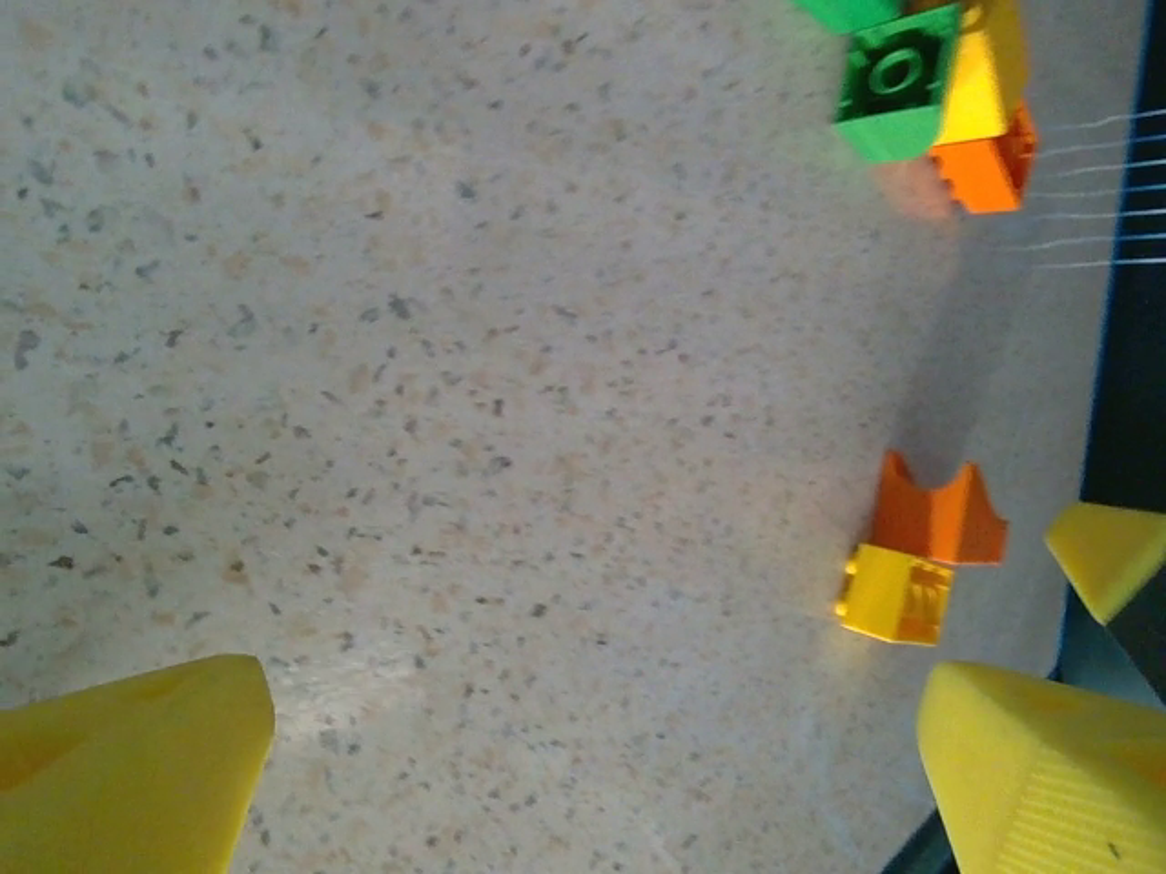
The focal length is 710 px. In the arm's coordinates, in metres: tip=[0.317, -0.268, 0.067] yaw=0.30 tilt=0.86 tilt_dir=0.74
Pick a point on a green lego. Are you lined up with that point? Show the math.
Green lego: at (900, 59)
Spot straight below the gripper: (381, 591)
Offset right in the picture ≈ 0.165 m
Offset up in the picture ≈ 0.130 m
Picture right, in the arm's axes = (cos(yaw), sin(yaw)) = (cos(0.30), sin(0.30)) = (0.955, 0.296)
Picture up, in the arm's axes = (-sin(yaw), cos(yaw)) = (-0.296, 0.955)
Move = offset right × picture right + offset up × picture up = 0.165 × (0.955, 0.296) + 0.130 × (-0.296, 0.955) = (0.119, 0.173) m
Goal = tip + move = (0.317, -0.268) + (0.119, 0.173) = (0.436, -0.095) m
Length of the move = √(0.119² + 0.173²) = 0.210 m
Lined up (within 0.02 m)? 0.210 ≥ 0.02, so no
